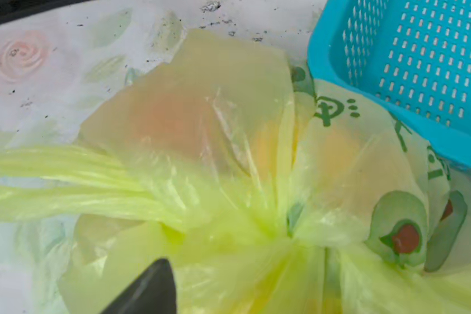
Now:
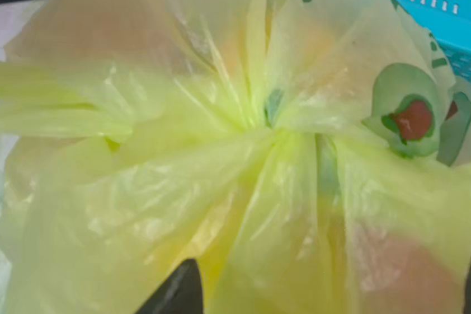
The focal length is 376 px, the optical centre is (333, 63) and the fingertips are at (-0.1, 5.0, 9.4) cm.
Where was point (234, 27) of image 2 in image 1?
[267, 139]
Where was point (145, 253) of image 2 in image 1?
out of view
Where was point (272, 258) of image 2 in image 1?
out of view
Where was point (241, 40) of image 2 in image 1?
[272, 152]
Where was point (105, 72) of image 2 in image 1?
[167, 173]
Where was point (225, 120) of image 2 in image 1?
[256, 223]
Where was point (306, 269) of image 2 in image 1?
out of view
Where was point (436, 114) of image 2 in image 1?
[423, 235]
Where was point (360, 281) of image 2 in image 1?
out of view
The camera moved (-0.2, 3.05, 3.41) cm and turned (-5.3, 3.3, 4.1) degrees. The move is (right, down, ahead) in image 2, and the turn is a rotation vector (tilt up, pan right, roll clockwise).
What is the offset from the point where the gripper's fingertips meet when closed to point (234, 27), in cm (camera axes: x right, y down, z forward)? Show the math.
In image 1: (267, 139)
Lens distortion: small, but non-square pixels can throw off triangulation
Depth by eye ≈ 12.5 cm
Right of the camera = (x − centre x) × depth ÷ focal length = (234 − 333) × 12.5 ÷ 376 = -3.3 cm
Down from the camera = (y − centre y) × depth ÷ focal length = (27 − 63) × 12.5 ÷ 376 = -1.2 cm
Offset = (right, down, depth) − fingertips = (-3.3, -1.2, 12.5) − (-0.1, 5.0, 9.4) = (-3.2, -6.2, 3.1) cm
Between the fingers? no
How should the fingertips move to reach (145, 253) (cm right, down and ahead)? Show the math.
In image 1: out of view, so can't triangulate
Depth by eye ≈ 10.1 cm
Right of the camera ≈ -5.0 cm
Down from the camera ≈ 4.7 cm
Offset = (right, down, depth) − fingertips = (-5.0, 4.7, 10.1) − (-0.1, 5.0, 9.4) = (-4.9, -0.3, 0.7) cm
Between the fingers? maybe
